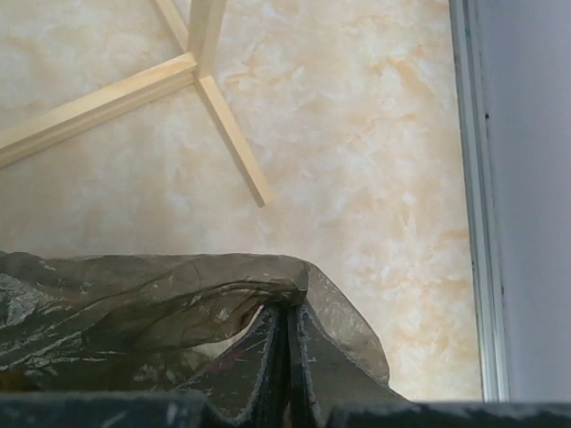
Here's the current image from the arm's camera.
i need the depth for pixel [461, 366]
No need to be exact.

~19 inches

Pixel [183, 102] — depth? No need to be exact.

~17 inches

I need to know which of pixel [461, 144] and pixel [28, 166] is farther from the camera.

Pixel [461, 144]

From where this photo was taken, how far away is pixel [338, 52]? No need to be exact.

~19 inches

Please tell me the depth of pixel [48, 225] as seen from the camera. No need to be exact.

~16 inches

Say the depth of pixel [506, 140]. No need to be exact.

~21 inches

